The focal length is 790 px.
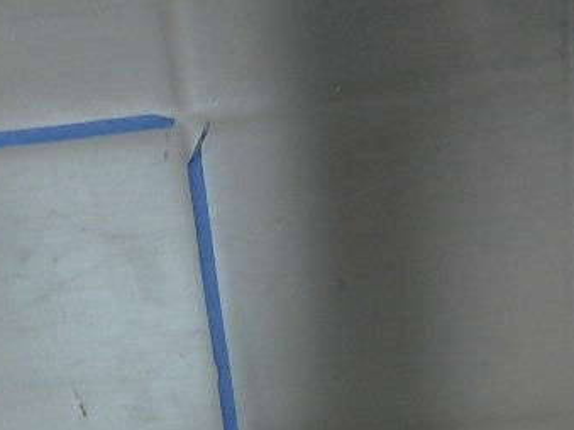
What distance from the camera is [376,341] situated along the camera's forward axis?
1.757 ft

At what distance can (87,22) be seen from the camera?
48.5 cm

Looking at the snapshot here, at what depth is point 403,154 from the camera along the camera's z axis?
50.9 cm

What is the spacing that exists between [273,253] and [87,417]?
176 mm

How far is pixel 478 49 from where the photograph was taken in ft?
1.63

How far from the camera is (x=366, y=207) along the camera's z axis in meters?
0.52

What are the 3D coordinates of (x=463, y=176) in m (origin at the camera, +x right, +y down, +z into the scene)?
(0.112, -0.024, 0.512)

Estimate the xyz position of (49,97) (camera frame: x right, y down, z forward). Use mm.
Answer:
(-147, -73, 494)

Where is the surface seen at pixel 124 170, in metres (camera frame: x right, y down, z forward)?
(-0.104, -0.028, 0.506)

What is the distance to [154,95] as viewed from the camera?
1.627 ft

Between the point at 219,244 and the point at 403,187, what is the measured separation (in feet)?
0.41

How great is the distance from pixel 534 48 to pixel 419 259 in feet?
0.49

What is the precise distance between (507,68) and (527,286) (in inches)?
5.64

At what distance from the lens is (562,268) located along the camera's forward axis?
527 millimetres

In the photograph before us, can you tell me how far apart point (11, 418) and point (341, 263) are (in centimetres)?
25.5

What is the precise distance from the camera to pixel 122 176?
1.661 feet

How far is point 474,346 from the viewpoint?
538mm

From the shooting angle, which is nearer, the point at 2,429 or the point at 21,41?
the point at 21,41

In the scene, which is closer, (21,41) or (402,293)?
(21,41)

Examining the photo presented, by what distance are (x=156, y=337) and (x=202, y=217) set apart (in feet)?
0.29
